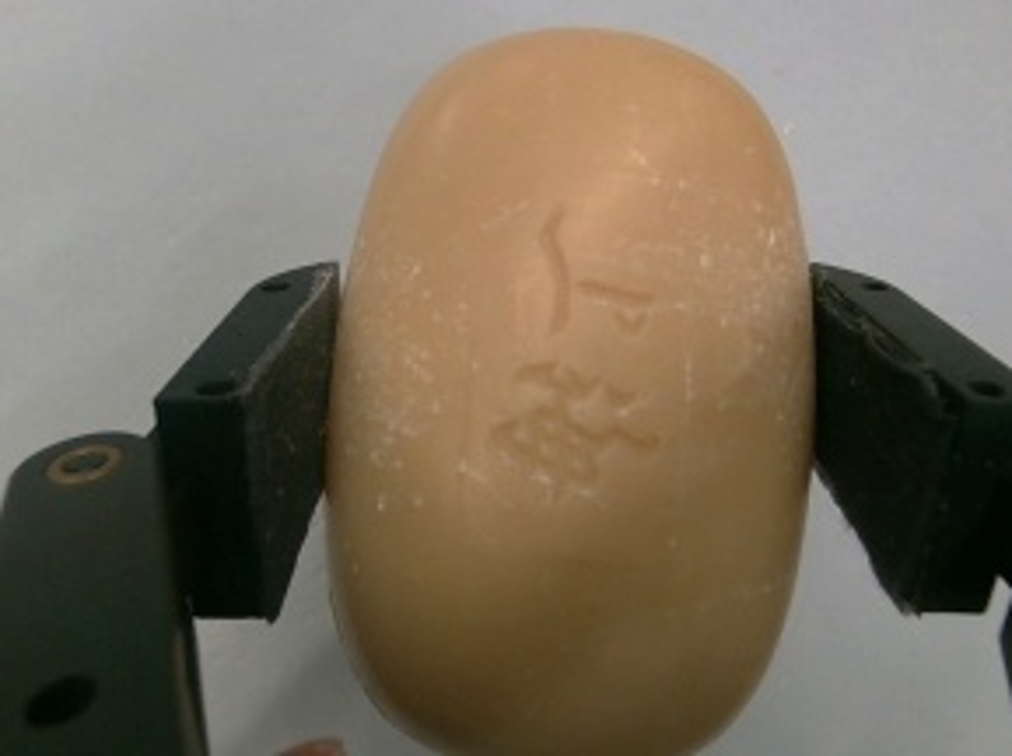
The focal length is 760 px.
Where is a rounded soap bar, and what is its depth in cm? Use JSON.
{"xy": [572, 425], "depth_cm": 7.5}
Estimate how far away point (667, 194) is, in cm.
8.2
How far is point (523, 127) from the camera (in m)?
0.085
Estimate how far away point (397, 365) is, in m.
0.080
